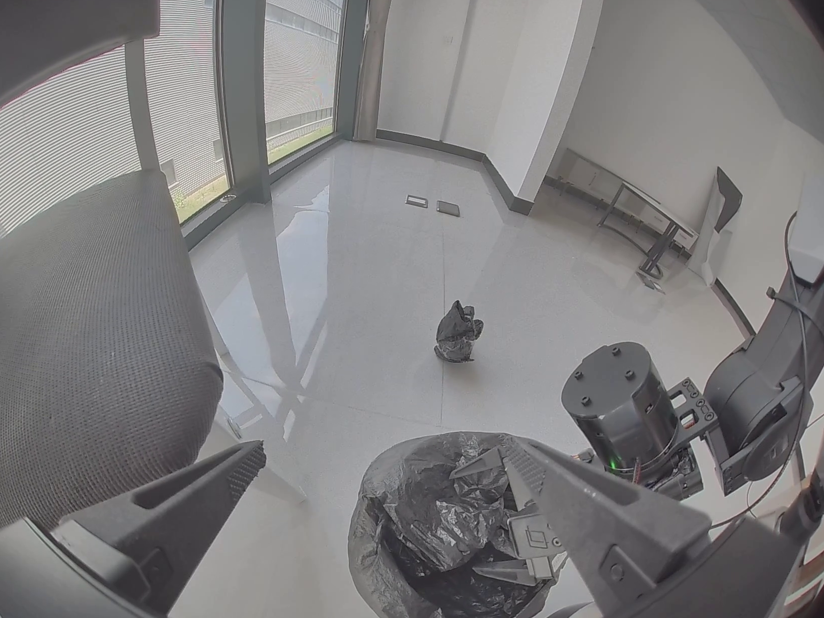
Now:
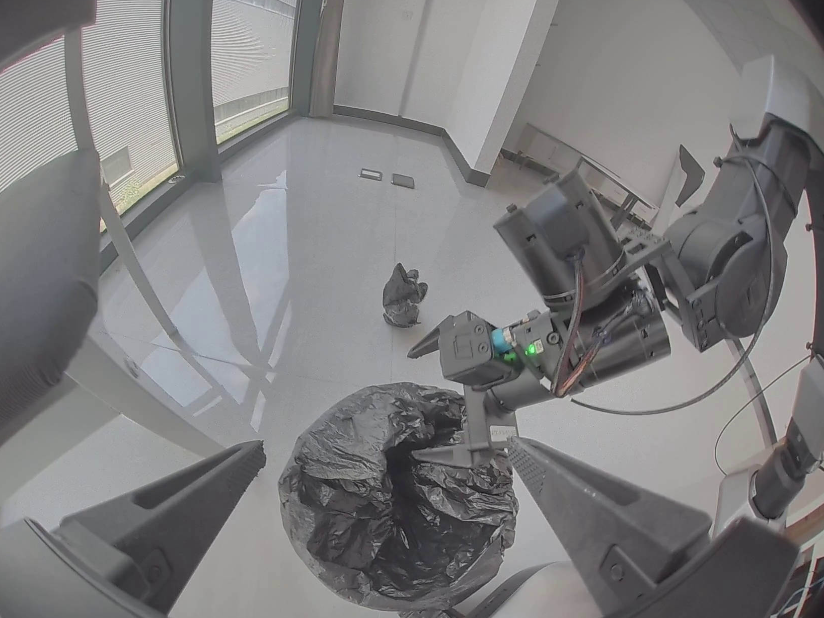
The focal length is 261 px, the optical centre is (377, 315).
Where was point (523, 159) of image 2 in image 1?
[564, 185]
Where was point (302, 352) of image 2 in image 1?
[351, 382]
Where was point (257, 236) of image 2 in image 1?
[306, 260]
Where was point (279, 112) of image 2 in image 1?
[323, 135]
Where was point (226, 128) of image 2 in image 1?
[269, 147]
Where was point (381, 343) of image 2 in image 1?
[430, 377]
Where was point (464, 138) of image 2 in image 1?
[506, 165]
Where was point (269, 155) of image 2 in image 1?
[316, 178]
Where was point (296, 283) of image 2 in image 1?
[345, 311]
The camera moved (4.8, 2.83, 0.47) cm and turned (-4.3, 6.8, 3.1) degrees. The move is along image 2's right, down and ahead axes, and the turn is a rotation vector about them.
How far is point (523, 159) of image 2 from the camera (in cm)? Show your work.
In image 1: (564, 185)
Lens distortion: too large to triangulate
Estimated depth ≈ 213.7 cm
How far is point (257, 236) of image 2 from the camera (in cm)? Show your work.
In image 1: (306, 260)
Lens distortion: too large to triangulate
Estimated depth ≈ 77.1 cm
